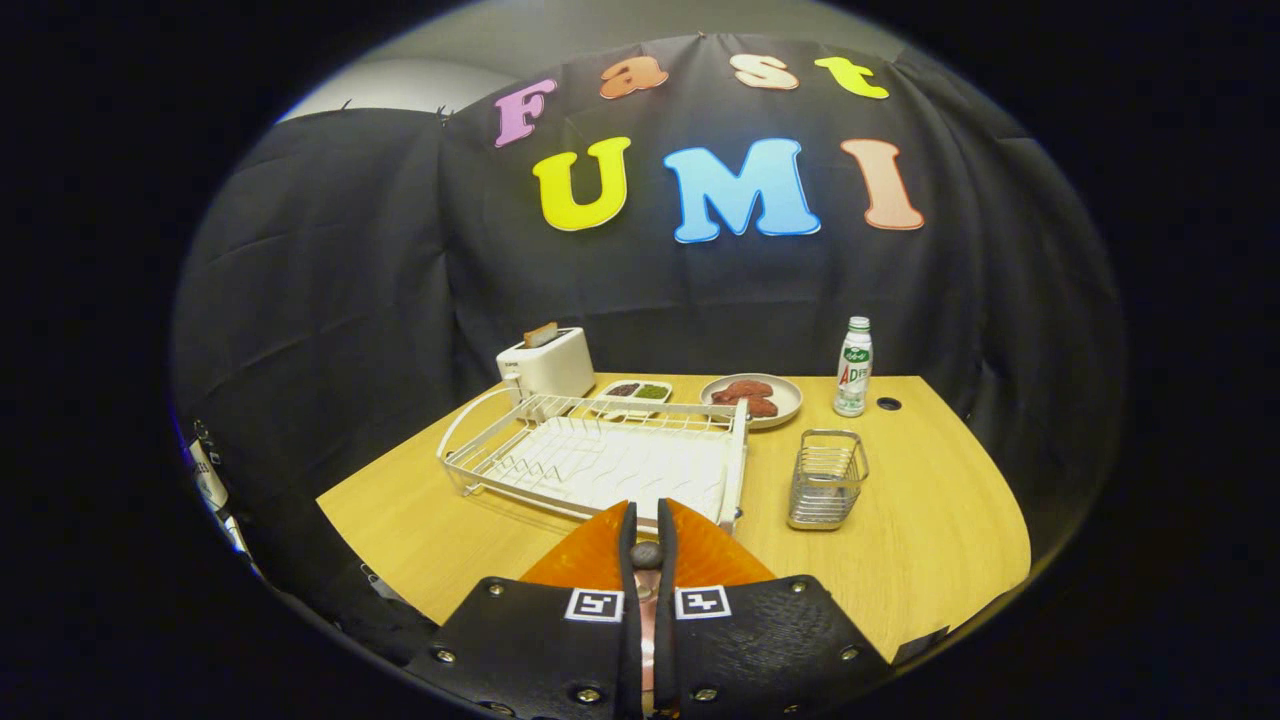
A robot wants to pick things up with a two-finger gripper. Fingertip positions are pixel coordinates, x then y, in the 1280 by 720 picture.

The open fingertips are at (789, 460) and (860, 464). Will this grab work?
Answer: Yes

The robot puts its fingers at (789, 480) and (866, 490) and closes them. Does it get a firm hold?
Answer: Yes

